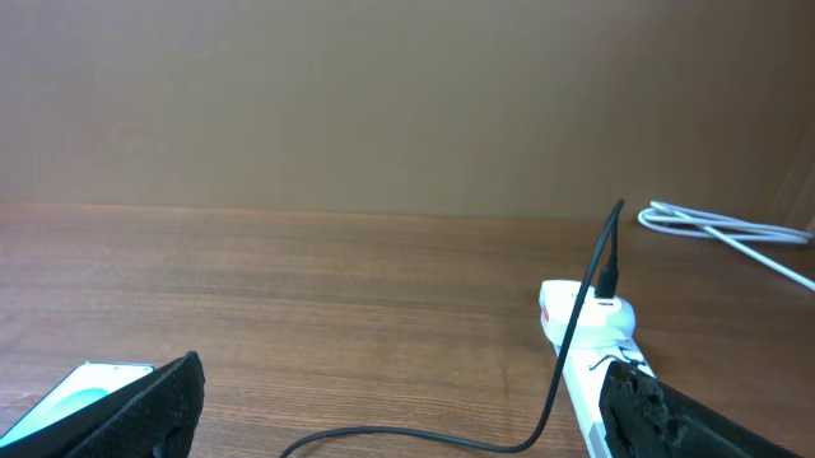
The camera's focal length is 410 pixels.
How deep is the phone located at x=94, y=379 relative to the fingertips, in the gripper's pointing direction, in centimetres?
Roughly 17.2 centimetres.
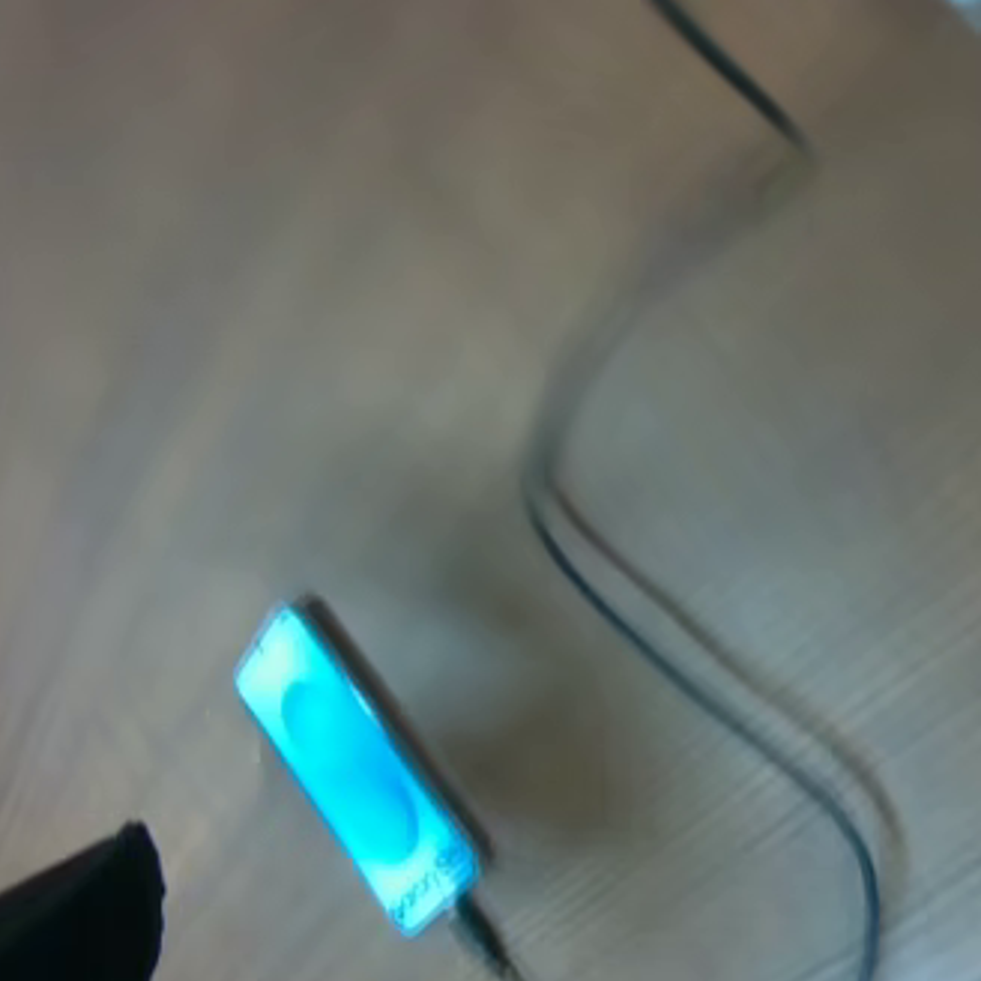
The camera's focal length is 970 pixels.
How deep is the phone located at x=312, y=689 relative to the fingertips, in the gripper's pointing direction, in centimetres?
Roughly 28.7 centimetres.
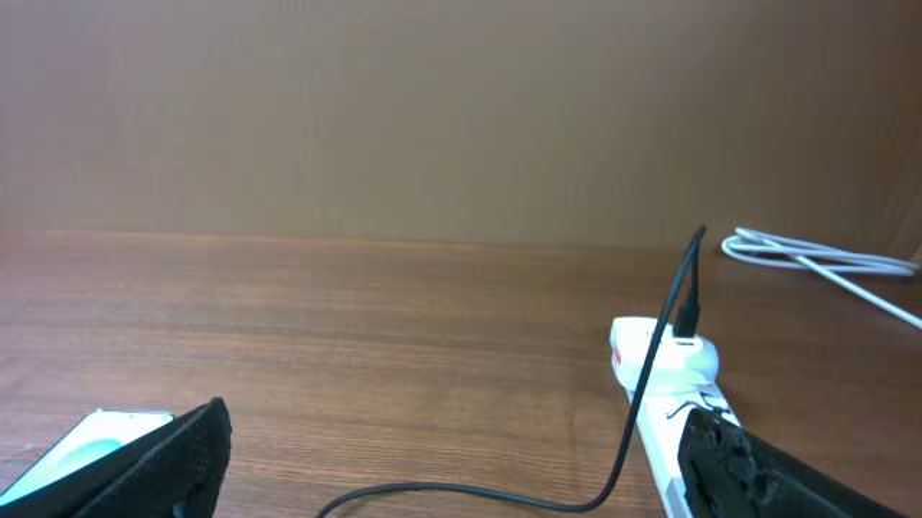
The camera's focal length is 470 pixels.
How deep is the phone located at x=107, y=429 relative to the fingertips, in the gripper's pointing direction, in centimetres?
Roughly 17.1 centimetres.
